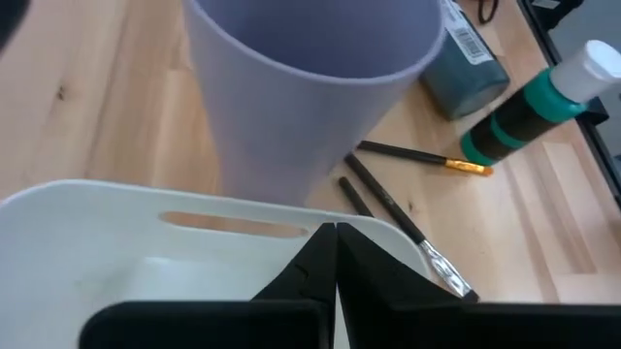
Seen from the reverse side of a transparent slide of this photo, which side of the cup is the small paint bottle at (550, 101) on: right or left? left
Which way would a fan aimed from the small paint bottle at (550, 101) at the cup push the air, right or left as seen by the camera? left
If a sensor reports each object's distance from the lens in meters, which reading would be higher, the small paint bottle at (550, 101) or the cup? the small paint bottle
